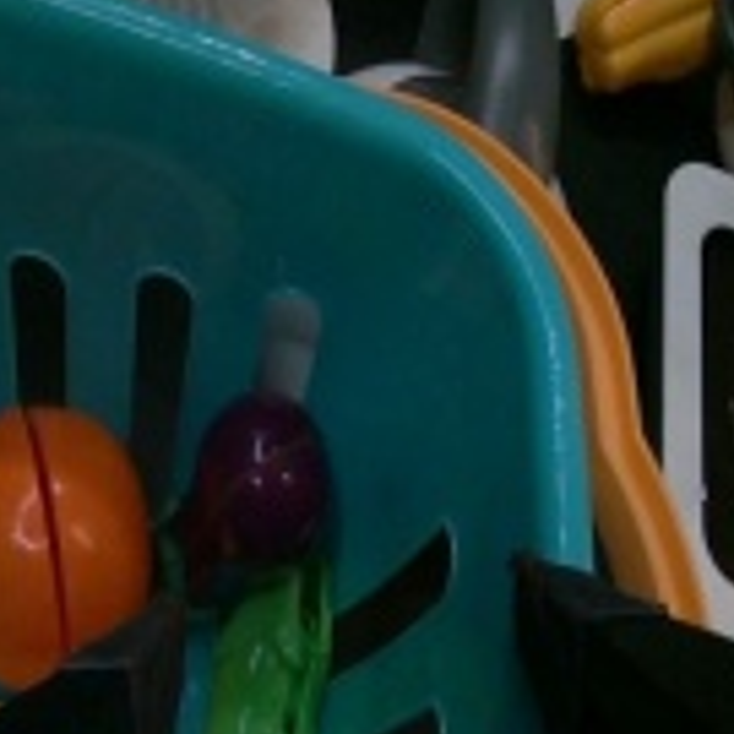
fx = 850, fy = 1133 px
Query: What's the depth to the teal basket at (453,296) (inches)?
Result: about 7.4 inches
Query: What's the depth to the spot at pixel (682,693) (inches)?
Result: about 3.7 inches
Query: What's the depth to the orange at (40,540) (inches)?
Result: about 7.7 inches
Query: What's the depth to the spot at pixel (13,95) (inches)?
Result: about 7.0 inches
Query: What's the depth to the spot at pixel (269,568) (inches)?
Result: about 8.3 inches
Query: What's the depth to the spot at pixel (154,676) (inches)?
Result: about 4.9 inches
